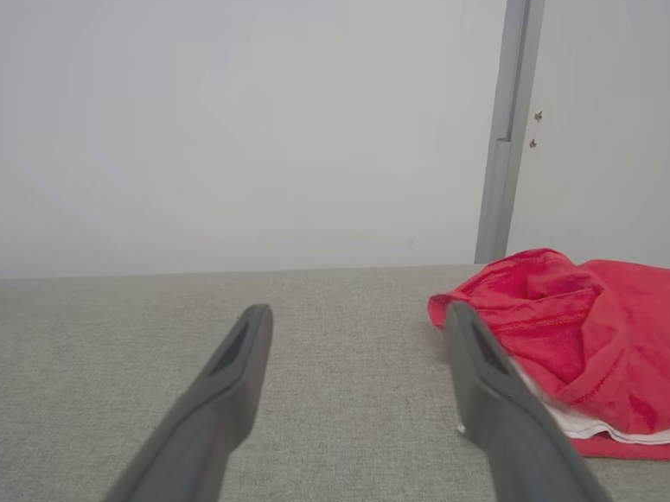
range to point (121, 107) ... 0.55 m.
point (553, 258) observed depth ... 0.33 m.
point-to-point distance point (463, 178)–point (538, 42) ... 0.21 m.
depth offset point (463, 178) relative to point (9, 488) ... 0.37 m.
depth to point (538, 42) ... 0.56 m.
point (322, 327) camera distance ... 0.36 m.
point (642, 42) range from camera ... 0.57 m.
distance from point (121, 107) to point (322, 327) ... 0.41 m.
